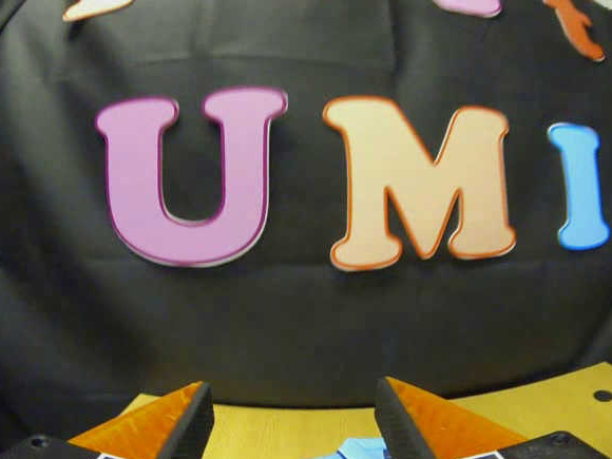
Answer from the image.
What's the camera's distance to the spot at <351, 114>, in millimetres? 451 millimetres
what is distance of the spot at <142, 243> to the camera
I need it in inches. 17.8 inches
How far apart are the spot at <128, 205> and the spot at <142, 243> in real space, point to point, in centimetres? 6.7 centimetres
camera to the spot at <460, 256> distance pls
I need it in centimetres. 47.3 centimetres
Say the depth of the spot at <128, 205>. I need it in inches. 17.4 inches
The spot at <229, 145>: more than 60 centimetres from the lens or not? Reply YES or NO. NO
